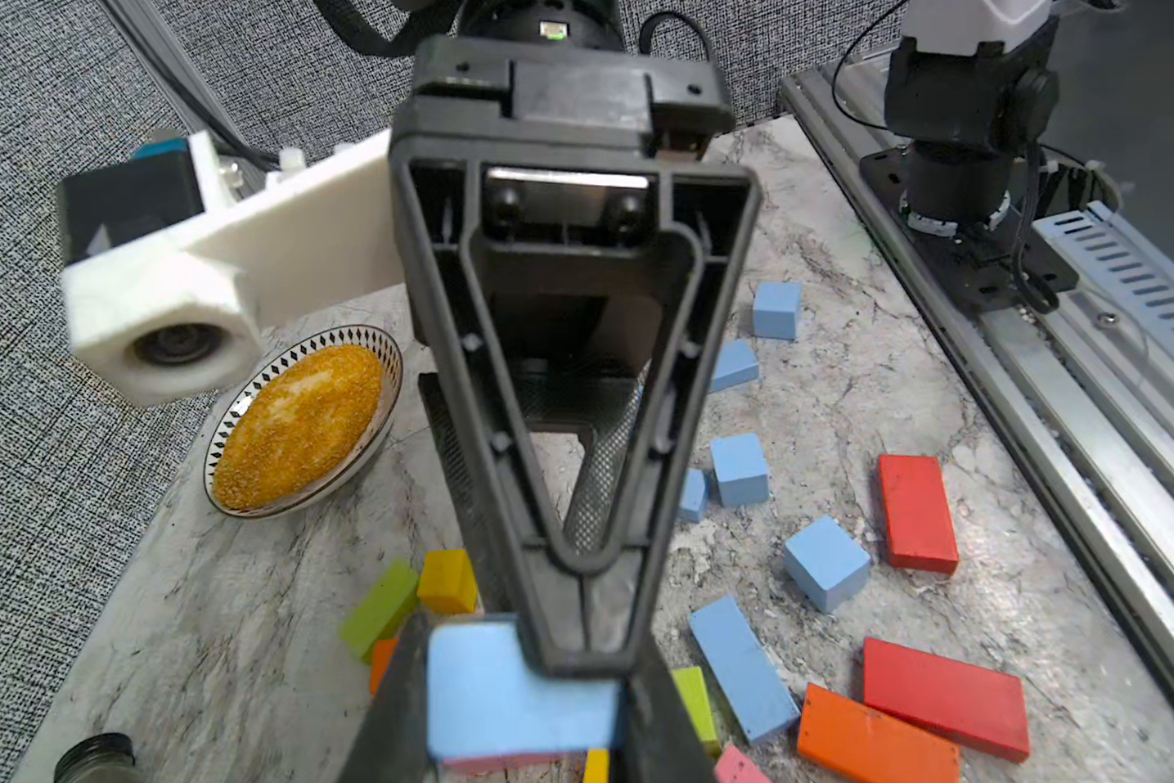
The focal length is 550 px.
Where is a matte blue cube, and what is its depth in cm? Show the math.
Pixel: (825, 559)
Edges: (798, 584), (854, 542)
Apparent size = √((854 - 798)² + (584 - 542)²) = 70 px
Real size ≈ 3.6 cm
Depth = focal length × real size / apparent size = 550 × 3.6 / 70 = 28.3 cm
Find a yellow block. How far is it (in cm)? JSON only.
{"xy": [596, 771], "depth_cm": 6.2}
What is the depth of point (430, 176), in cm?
8.7
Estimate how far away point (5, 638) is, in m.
0.444
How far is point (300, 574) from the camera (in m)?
0.425
